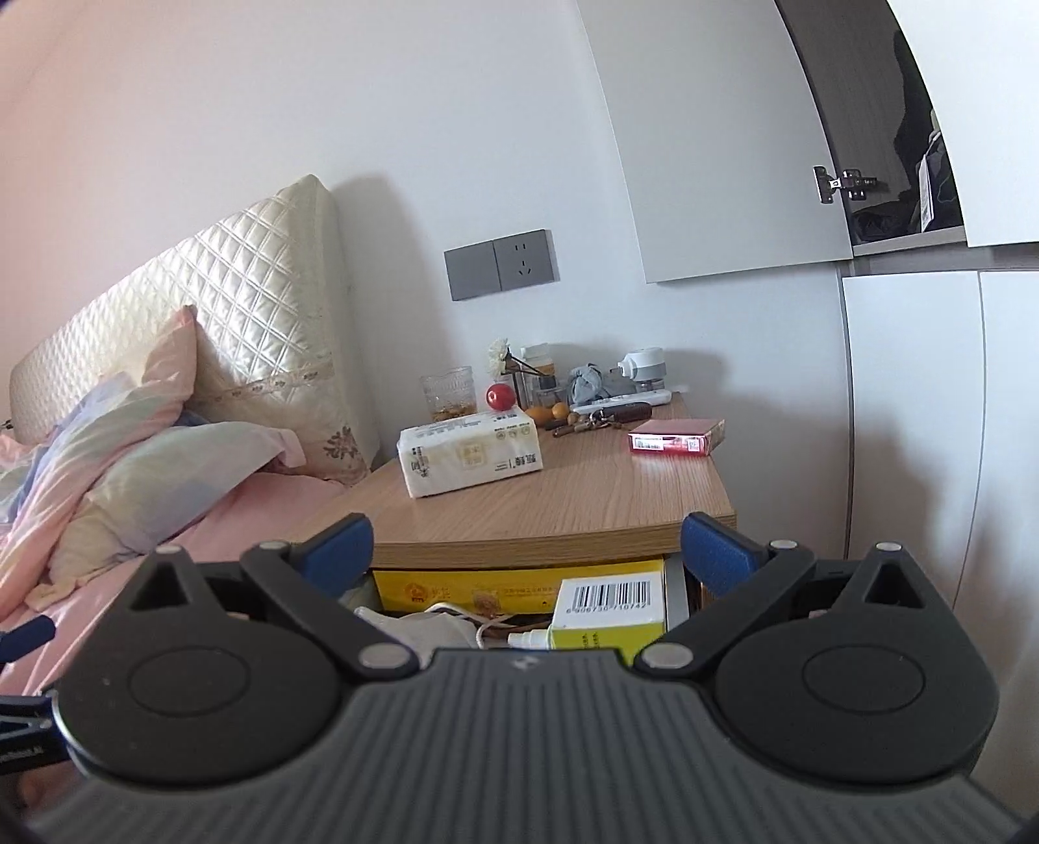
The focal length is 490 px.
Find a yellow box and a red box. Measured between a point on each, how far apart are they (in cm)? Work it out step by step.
Yellow box: at (481, 590), depth ≈ 42.5 cm
Red box: at (658, 435), depth ≈ 46.1 cm
Gap across the image ≈ 22.3 cm
Depth gap = 46.1 - 42.5 = 3.6 cm
Distance = √(gap across the image² + depth gap²) = √(22.3² + 3.6²) = 22.6 cm
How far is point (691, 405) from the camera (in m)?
0.76
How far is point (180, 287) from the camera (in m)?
0.76
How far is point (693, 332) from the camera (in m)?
0.73
